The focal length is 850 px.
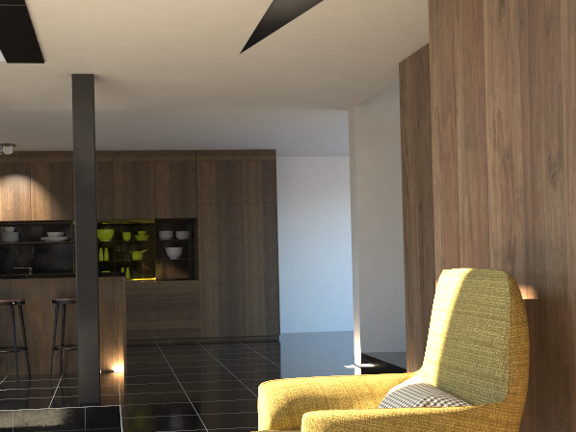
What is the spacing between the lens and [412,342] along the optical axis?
6754mm

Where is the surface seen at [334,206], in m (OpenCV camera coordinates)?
(0.71, -0.14, 13.26)

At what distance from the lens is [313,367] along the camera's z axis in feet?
29.3

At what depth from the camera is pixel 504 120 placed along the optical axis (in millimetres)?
3406

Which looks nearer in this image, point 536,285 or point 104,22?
point 536,285

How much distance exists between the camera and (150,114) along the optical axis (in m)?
8.98

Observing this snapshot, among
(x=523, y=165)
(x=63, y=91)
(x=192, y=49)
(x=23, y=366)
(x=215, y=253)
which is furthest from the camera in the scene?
(x=215, y=253)

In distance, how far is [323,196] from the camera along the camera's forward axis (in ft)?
43.4

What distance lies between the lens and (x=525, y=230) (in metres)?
3.24

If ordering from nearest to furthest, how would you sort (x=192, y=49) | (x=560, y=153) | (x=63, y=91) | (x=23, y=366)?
1. (x=560, y=153)
2. (x=192, y=49)
3. (x=63, y=91)
4. (x=23, y=366)

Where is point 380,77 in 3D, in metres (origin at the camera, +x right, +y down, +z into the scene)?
(0.80, -1.20, 7.54)

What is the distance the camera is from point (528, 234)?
3224 mm

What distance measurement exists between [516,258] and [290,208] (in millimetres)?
9843

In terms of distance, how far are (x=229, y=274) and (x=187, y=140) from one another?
6.85 feet

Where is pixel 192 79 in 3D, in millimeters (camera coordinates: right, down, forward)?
(-820, -1167, 7296)

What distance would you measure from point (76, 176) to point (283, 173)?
21.3 ft

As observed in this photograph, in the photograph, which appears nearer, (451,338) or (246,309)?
(451,338)

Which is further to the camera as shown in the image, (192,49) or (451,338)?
(192,49)

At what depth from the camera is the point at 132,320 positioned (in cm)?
1167

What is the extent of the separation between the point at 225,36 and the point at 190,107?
2751 mm

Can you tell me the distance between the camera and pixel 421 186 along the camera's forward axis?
6542 millimetres

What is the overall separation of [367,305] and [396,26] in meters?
3.71

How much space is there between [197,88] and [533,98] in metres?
4.85
